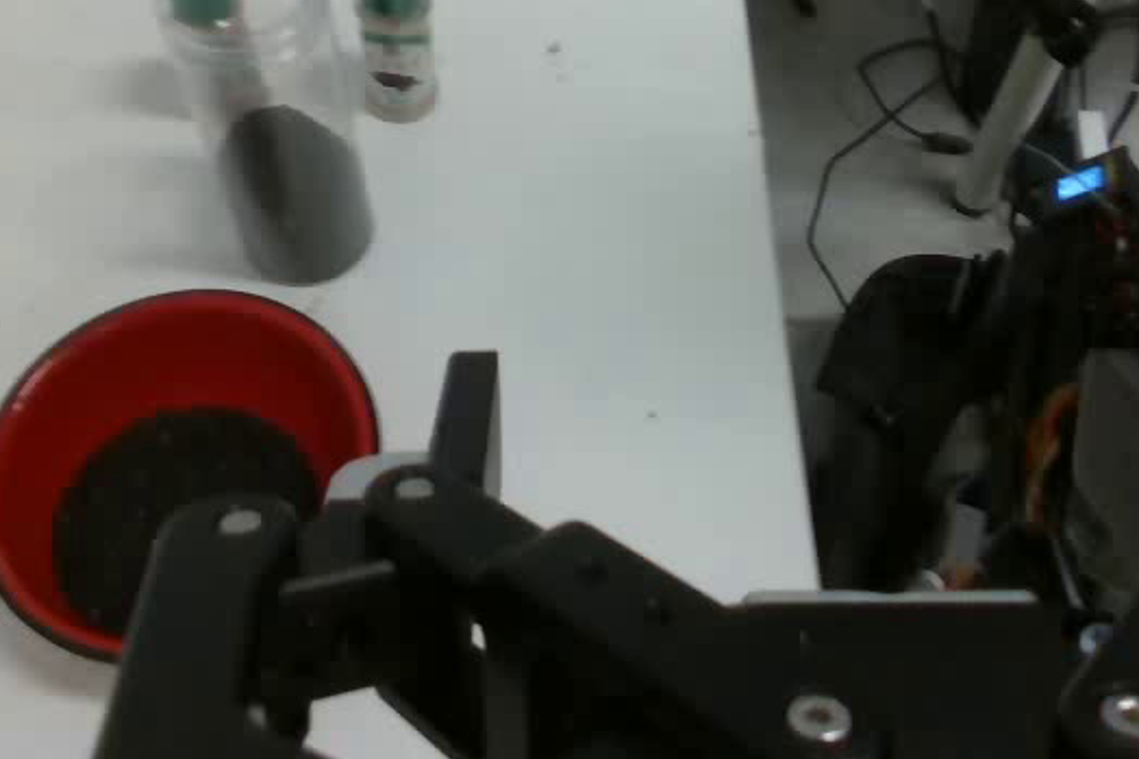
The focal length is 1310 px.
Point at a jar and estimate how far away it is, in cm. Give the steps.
Location: (242, 14)
Edge pixels: (200, 125), (343, 72)
Apparent size = sqrt((343 - 200)**2 + (125 - 72)**2) = 153 px
True size ~ 6.1 cm
Depth = focal length * true size / apparent size = 1310 * 6.1 / 153 = 52.2 cm
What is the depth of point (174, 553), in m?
0.125
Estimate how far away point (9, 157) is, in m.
0.663
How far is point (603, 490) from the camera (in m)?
0.582
